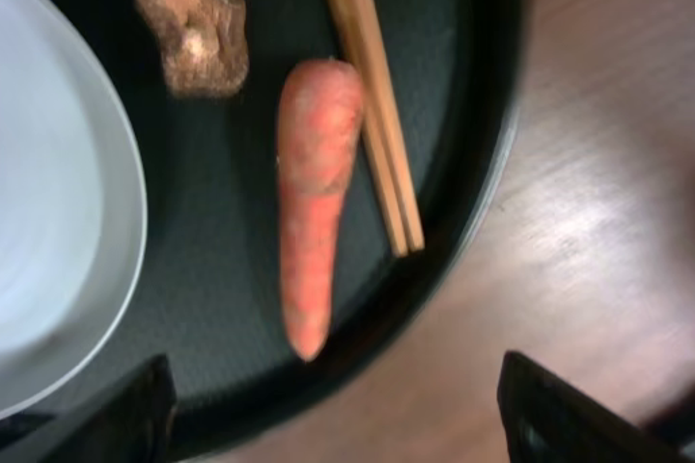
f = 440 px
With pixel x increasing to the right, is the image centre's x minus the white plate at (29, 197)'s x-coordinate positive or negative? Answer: positive
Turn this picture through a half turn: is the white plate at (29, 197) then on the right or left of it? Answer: right
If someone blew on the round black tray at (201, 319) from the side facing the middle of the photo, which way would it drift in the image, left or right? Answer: left
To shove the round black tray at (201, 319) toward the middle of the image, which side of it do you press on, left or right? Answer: left
